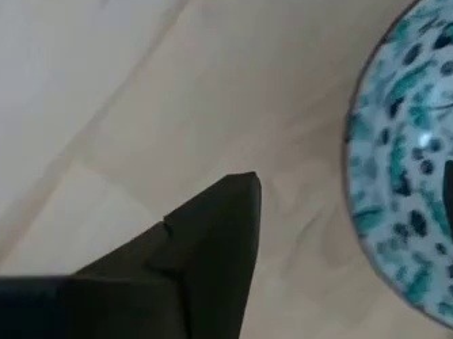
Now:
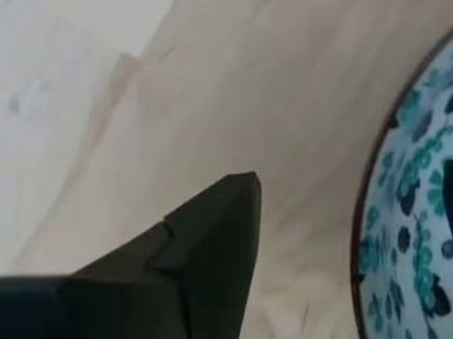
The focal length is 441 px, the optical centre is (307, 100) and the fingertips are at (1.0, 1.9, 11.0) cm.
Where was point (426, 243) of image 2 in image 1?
[402, 144]
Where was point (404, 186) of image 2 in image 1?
[392, 97]
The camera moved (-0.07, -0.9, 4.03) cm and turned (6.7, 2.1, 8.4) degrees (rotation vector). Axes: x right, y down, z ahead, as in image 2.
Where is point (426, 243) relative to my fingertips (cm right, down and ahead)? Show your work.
Same point in image 1: (402, 144)
Lens distortion: small
Without the rotation = (402, 144) rotated by (-6.7, -2.1, -8.4) degrees = (396, 183)
Disparity in y = 183 - 243 = -60 px
Pixels from centre = 183 - 100 = 83 px
Depth = (focal length * move down - pixels from centre * move ahead) / disparity = (441 * (-0.9) - 83 * 4.03) / (-60) = (-396.9 - 334.49) / (-60) = -731.39 / (-60) = 12.2 cm
Right of the camera = (x - centre x) * depth / focal length = (426 - 307) * 12.2 / 441 = 3.3 cm
Down from the camera = (y - centre y) * depth / focal length = (243 - 100) * 12.2 / 441 = 4.0 cm
From the fingertips = (right, down, depth) - fingertips = (3.3, 4.0, 12.2) - (1.0, 1.9, 11.0) = (2.3, 2.1, 1.2) cm
Would closing now pinch that exact spot? no
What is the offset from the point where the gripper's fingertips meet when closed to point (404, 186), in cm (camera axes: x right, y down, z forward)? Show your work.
Same point in image 1: (392, 97)
Lens distortion: small
Without the rotation = (392, 97) rotated by (-6.7, -2.1, -8.4) degrees = (378, 137)
Disparity in y = 137 - 186 = -49 px
Pixels from centre = 137 - 100 = 37 px
Depth = (focal length * move down - pixels from centre * move ahead) / disparity = (441 * (-0.9) - 37 * 4.03) / (-49) = (-396.9 - 149.11) / (-49) = -546.01 / (-49) = 11.1 cm
Right of the camera = (x - centre x) * depth / focal length = (404 - 307) * 11.1 / 441 = 2.4 cm
Down from the camera = (y - centre y) * depth / focal length = (186 - 100) * 11.1 / 441 = 2.2 cm
From the fingertips = (right, down, depth) - fingertips = (2.4, 2.2, 11.1) - (1.0, 1.9, 11.0) = (1.4, 0.3, 0.1) cm
Would closing now pinch that exact spot? yes
